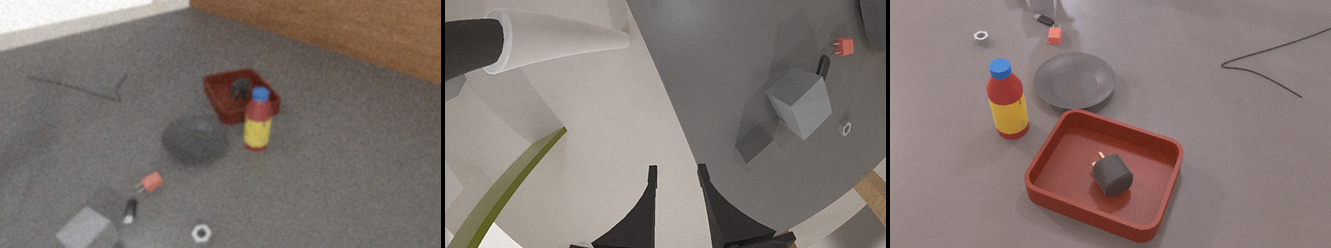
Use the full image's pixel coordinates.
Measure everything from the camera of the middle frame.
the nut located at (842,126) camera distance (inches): 7.9
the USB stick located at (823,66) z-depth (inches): 6.5
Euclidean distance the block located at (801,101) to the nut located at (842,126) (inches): 7.2
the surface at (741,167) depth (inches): 9.4
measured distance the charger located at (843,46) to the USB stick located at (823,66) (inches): 2.0
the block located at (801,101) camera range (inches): 5.6
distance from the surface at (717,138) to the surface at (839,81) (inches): 8.9
